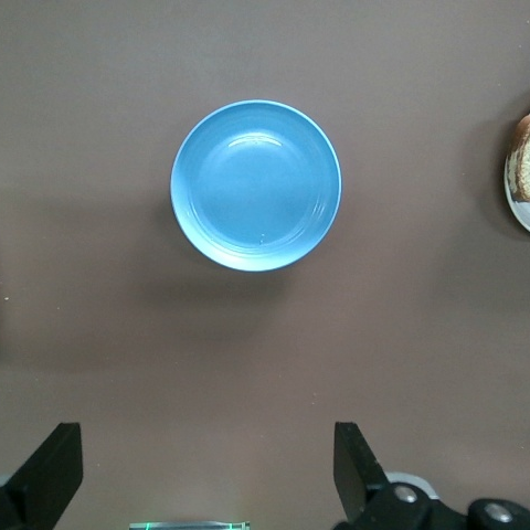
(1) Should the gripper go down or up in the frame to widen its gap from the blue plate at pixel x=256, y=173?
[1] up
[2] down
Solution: [2]
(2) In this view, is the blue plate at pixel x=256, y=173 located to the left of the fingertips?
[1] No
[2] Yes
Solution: [1]
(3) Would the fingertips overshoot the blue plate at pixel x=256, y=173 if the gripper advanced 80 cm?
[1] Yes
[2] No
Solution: [1]
